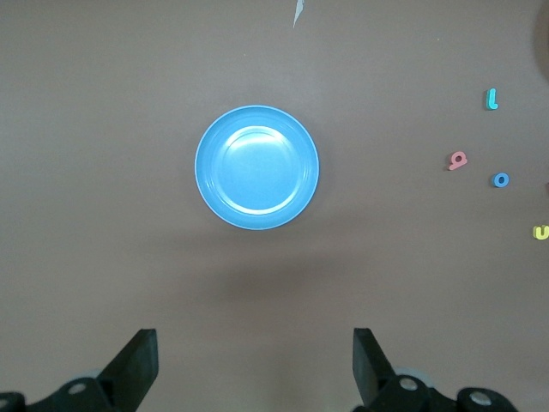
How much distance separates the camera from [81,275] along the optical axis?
0.572m

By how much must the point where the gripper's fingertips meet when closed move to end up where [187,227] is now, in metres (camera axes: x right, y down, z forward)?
(-0.142, -0.033, 0.399)

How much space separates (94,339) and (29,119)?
1.275 ft

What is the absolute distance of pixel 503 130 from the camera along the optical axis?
0.554 metres

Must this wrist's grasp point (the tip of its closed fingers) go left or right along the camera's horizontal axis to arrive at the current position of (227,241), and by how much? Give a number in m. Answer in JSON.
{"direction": "left", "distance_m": 0.074}

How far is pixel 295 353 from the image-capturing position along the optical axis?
0.608 m

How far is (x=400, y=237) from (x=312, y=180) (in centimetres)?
18.7

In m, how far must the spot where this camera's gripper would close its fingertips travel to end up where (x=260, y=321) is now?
0.453

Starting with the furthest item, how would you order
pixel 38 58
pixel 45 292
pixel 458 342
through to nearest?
pixel 458 342 > pixel 45 292 > pixel 38 58

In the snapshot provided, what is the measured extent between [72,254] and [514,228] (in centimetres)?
77.2

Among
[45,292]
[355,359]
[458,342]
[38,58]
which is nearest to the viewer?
[355,359]

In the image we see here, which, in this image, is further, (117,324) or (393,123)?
(117,324)

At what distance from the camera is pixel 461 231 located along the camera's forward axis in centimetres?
58.0

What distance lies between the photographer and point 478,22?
523mm

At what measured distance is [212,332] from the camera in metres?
0.597

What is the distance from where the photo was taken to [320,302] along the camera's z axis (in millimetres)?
593

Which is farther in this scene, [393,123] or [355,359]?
[393,123]

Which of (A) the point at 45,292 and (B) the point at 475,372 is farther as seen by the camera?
(B) the point at 475,372

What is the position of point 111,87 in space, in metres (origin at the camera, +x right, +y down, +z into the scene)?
(-0.263, -0.193, 0.523)

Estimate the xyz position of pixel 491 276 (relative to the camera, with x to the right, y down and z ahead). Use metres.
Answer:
(0.389, 0.121, 0.596)

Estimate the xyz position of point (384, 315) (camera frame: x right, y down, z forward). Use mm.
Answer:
(195, 192, 601)

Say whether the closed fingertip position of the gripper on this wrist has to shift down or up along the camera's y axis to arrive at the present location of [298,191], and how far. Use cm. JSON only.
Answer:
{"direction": "up", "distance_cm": 9.2}

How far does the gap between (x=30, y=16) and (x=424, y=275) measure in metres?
0.762

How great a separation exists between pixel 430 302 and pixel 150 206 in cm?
52.2

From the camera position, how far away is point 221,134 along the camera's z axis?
525 millimetres

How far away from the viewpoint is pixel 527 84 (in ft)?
1.781

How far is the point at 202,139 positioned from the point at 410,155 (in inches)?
13.50
